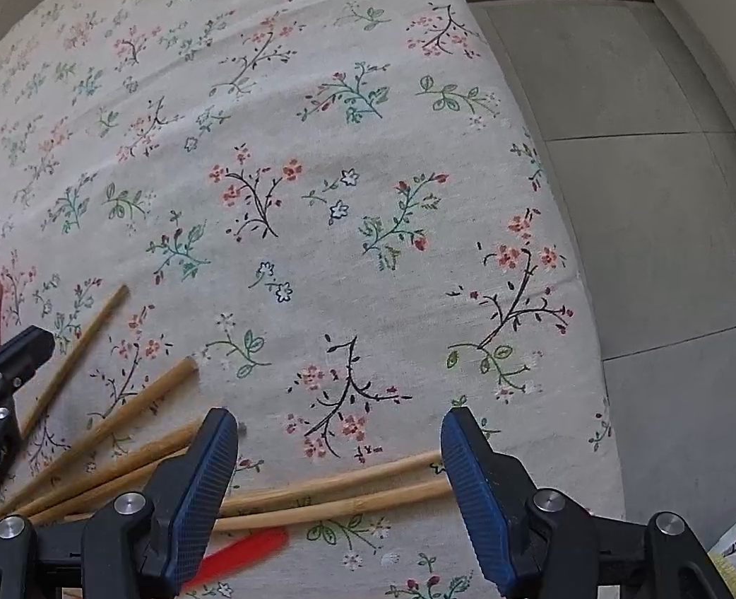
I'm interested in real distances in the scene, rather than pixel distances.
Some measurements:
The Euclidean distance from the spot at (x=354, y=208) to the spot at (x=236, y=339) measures 8.5 centimeters.
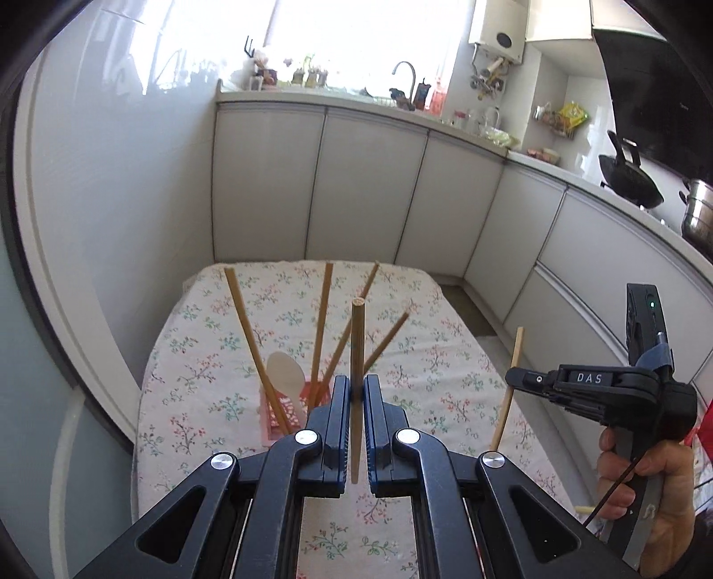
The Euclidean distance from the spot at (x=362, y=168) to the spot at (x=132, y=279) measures 86.2 centimeters.
